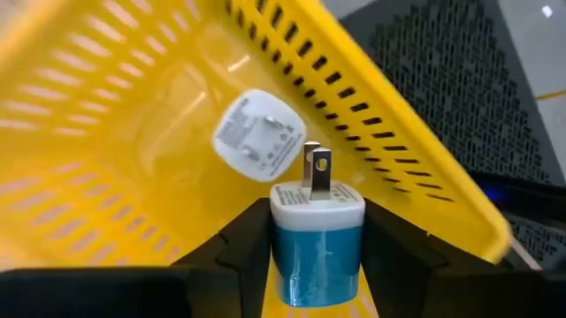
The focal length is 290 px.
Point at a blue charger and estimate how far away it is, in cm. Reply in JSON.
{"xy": [316, 243], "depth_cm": 8.1}
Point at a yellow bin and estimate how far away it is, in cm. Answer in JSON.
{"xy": [133, 132], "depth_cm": 13.1}
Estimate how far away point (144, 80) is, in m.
0.128
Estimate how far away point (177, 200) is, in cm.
13.8
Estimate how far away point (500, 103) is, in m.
0.449
